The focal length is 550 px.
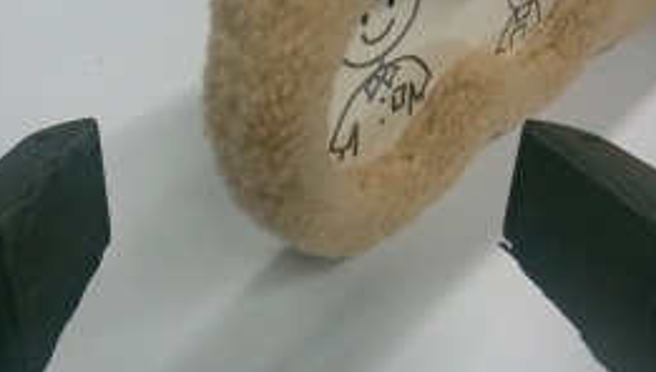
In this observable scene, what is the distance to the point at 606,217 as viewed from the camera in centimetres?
8.3

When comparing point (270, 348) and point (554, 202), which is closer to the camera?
point (554, 202)

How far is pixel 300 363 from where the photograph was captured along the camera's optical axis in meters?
0.175

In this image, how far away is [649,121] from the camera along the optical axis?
266 mm

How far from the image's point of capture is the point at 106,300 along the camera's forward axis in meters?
0.175

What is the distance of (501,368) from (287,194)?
99 mm

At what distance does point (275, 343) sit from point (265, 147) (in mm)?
78

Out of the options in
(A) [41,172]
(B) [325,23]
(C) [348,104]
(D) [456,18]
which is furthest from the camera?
(D) [456,18]

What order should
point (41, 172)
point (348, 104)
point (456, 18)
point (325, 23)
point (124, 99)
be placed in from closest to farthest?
point (41, 172) → point (325, 23) → point (348, 104) → point (456, 18) → point (124, 99)

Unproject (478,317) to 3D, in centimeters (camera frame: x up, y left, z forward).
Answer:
(-4.5, -5.1, 19.4)

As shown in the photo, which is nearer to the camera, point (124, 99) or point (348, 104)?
point (348, 104)

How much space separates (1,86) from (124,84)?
2.03 inches

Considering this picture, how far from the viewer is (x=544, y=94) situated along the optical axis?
0.779 ft

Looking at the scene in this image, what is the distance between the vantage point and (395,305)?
19.2 centimetres

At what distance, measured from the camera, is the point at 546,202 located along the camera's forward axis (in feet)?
0.311

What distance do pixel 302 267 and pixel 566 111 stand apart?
0.492 feet

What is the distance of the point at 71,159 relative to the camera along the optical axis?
0.085 meters

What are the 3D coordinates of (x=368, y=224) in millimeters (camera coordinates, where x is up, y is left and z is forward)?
(-12, -12, 176)

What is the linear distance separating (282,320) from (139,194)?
0.072 meters

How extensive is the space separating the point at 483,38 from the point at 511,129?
5.7cm

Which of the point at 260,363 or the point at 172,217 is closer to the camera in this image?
the point at 260,363

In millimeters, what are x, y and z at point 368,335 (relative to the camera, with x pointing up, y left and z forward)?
(-49, -13, 184)

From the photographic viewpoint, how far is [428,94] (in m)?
0.192
